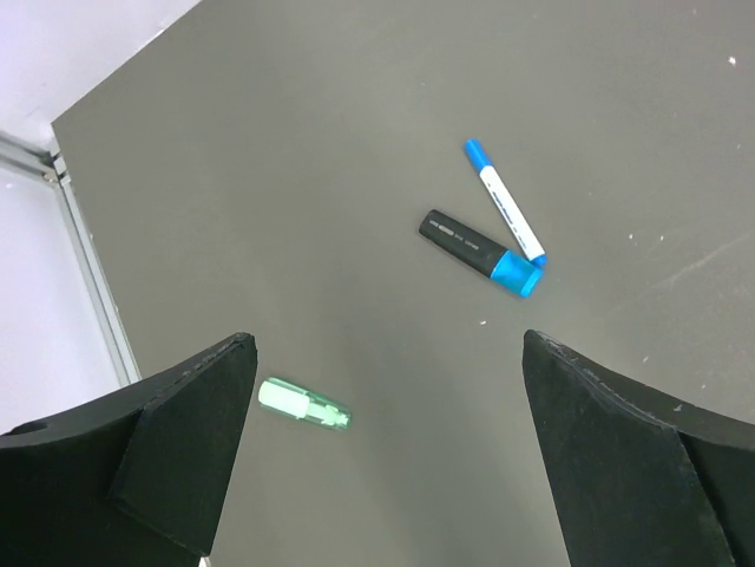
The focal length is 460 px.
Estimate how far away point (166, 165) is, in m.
0.50
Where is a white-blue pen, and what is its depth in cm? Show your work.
Pixel: (533, 251)
Endpoints: (467, 141), (543, 266)
Span in pixels = sqrt((543 - 467)^2 + (266 - 141)^2) = 146 px
Real span: about 12.4 cm
Depth = focal length * real span / span in pixels = 460 * 12.4 / 146 = 39.1 cm
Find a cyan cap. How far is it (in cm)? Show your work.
Pixel: (514, 272)
Endpoints: (498, 263), (534, 285)
Span in pixels = sqrt((534 - 498)^2 + (285 - 263)^2) = 42 px
Real span: about 3.2 cm
Depth = focal length * real span / span in pixels = 460 * 3.2 / 42 = 35.0 cm
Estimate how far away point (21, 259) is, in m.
0.50
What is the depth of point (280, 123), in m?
0.46
